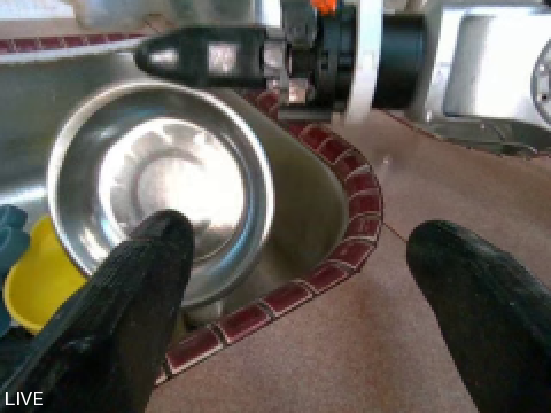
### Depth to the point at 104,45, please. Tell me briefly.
I'd estimate 32.5 centimeters.

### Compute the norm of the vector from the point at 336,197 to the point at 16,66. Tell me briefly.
Best guess: 29.7 centimeters.

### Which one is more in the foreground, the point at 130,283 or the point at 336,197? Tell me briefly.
The point at 130,283, by the look of it.

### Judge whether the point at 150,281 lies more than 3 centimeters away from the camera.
Yes

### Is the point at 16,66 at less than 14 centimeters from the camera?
No

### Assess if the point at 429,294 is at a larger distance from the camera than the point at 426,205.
No

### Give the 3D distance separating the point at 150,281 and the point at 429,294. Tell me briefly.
Roughly 6.9 centimeters in a straight line.

